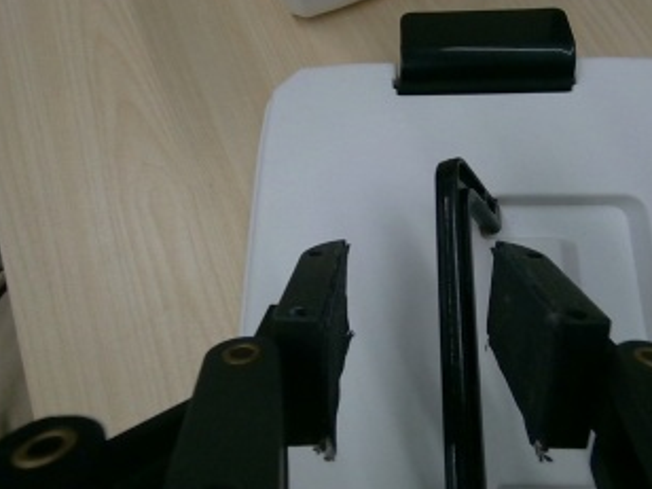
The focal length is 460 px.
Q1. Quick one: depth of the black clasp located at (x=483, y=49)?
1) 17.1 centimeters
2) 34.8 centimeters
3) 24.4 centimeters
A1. 1)

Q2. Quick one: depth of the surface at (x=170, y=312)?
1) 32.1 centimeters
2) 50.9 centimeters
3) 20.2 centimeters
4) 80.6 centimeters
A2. 3)

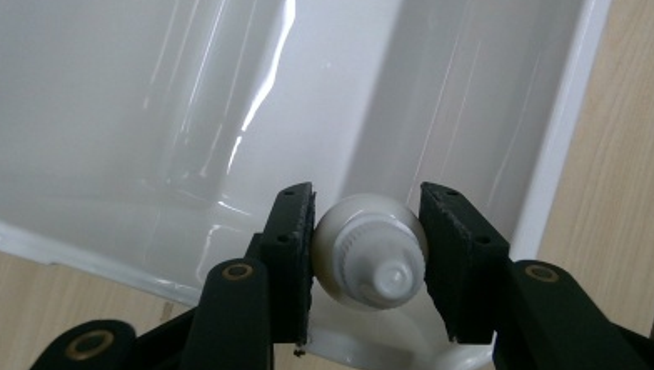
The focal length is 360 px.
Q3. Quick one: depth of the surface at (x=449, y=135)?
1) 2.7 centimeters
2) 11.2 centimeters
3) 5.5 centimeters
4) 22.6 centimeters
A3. 4)

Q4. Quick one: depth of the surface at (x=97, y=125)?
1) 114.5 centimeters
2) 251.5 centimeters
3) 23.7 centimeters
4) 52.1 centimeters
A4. 3)

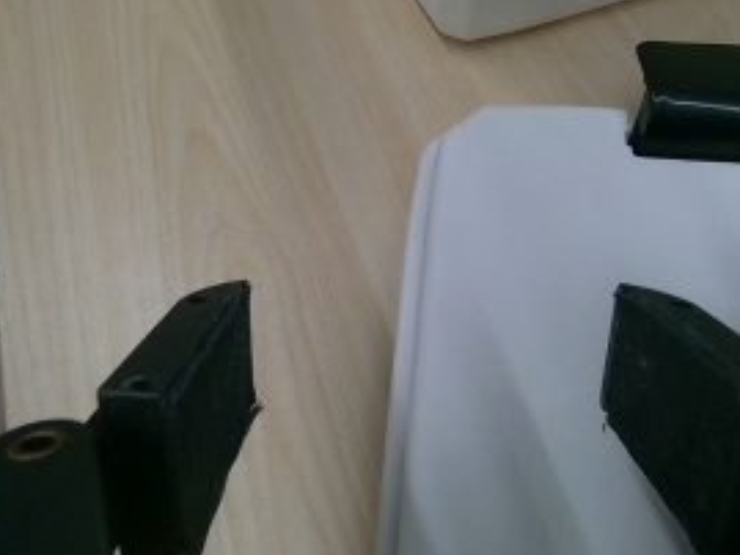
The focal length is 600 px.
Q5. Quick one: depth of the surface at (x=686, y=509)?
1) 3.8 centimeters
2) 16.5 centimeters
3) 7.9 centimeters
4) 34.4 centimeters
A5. 3)

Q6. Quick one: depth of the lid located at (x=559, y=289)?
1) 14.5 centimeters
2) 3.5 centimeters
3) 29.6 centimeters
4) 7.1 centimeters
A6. 1)

